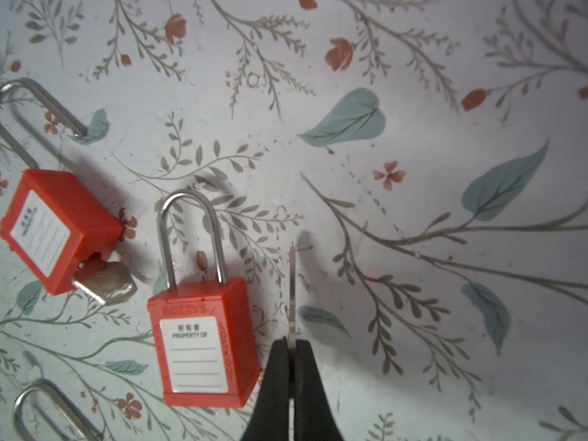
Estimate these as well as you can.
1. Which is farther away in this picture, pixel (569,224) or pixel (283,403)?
Pixel (569,224) is further away.
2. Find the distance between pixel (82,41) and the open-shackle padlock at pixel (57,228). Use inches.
My estimate is 3.6 inches.
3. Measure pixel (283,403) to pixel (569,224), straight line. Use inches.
Roughly 4.3 inches.
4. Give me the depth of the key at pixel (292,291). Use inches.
3.9 inches.
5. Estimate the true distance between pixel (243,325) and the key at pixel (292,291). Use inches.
1.1 inches
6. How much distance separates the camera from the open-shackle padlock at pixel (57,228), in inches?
Roughly 4.5 inches.
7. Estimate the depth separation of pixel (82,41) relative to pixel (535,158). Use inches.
Depth difference is 1.4 inches.
